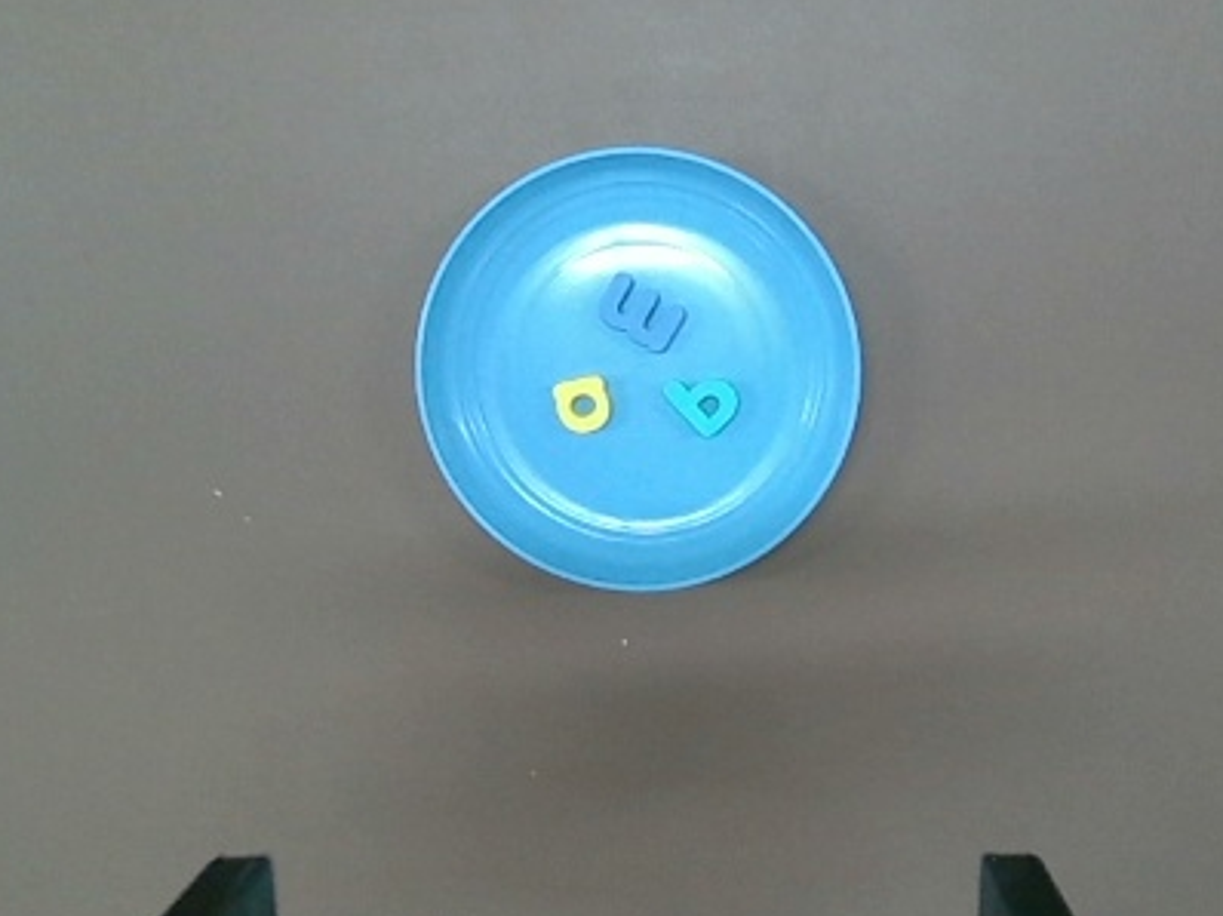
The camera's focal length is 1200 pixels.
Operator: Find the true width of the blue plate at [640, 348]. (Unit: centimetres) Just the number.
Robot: 19.7
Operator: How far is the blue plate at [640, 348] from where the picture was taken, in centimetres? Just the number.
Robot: 54.5
